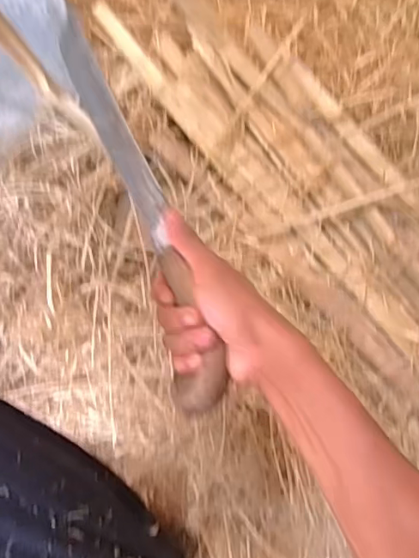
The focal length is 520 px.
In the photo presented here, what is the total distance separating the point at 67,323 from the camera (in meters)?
0.777

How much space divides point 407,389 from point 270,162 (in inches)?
14.80

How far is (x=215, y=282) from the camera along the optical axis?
1.196 ft

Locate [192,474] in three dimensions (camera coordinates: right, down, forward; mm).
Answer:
(-21, 256, 712)

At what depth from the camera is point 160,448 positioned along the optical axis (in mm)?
749

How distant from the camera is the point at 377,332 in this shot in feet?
2.375

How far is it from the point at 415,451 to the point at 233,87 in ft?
1.923

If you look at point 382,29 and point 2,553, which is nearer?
point 2,553

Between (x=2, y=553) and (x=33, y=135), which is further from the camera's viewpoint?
(x=33, y=135)

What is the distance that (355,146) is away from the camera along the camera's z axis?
2.504 ft

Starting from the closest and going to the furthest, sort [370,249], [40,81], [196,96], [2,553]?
[2,553]
[40,81]
[370,249]
[196,96]

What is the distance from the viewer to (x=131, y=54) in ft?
2.768

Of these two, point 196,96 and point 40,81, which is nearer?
point 40,81

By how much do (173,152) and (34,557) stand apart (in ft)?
2.046

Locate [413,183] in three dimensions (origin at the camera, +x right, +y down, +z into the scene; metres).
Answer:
(0.300, -0.143, 0.751)

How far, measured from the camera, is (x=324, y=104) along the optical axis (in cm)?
77.0

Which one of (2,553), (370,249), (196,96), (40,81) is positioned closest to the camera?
(2,553)

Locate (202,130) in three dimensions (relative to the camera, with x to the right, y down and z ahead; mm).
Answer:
(-11, -232, 795)

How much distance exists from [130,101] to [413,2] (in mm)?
476

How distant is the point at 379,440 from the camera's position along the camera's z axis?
0.322 meters

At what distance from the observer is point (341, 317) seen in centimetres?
74.5

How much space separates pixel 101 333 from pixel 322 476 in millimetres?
494

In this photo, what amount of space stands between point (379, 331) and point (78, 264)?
1.481 ft
